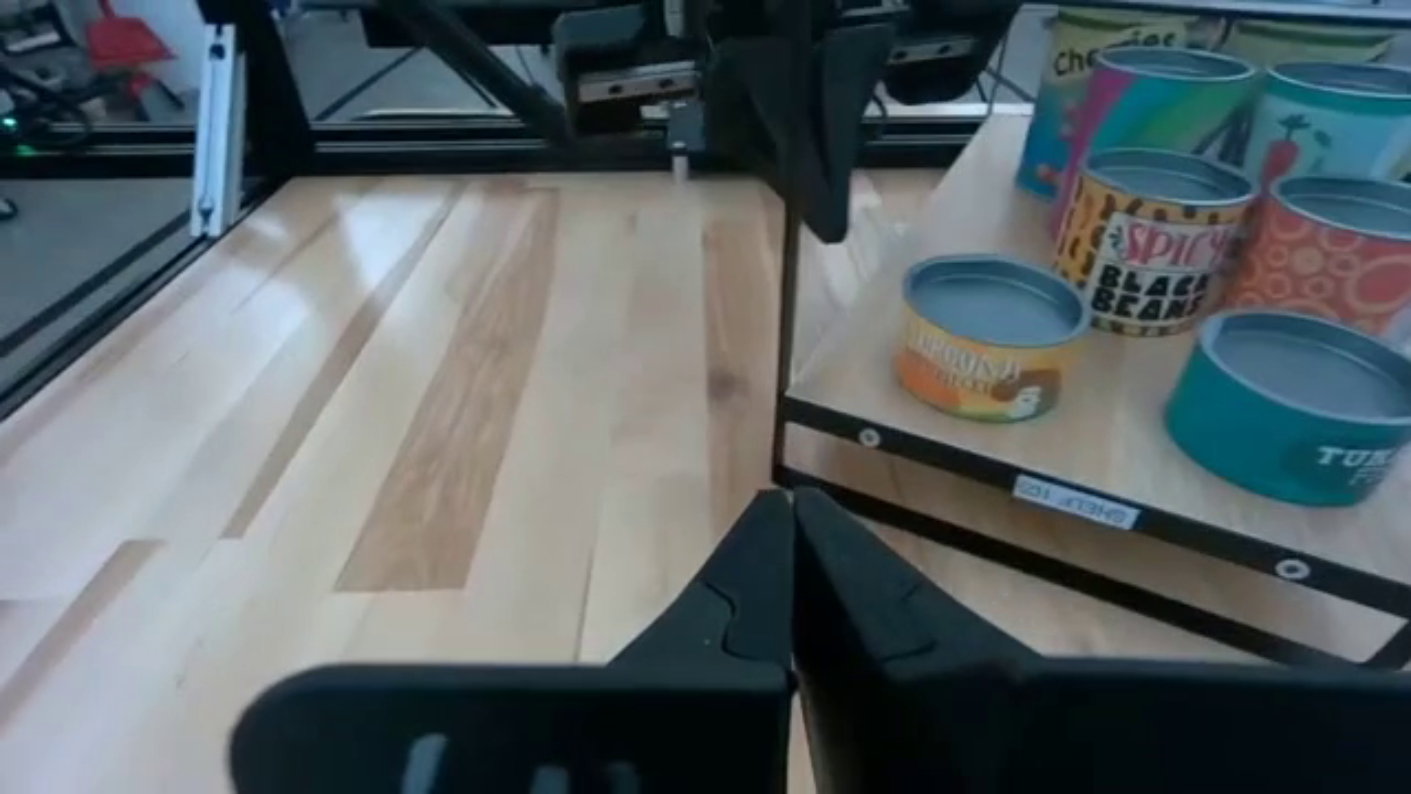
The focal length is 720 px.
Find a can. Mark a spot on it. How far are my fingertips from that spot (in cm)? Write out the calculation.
Where the fingertips would meet: pixel (783, 524), depth ≈ 10.9 cm
Can: pixel (997, 316), depth ≈ 26.3 cm
Ahead = object depth − fingertip depth = 26.3 − 10.9 = 15.4 cm
Right of the fingertips ≈ 9.4 cm
Down from the fingertips ≈ -5.0 cm
Straight-line distance = √(ahead² + right² + down²) = √(15.4² + 9.4² + (-5.0)²) = 18.7 cm
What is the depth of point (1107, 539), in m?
0.27
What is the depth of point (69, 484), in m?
0.30
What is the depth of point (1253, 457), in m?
0.23
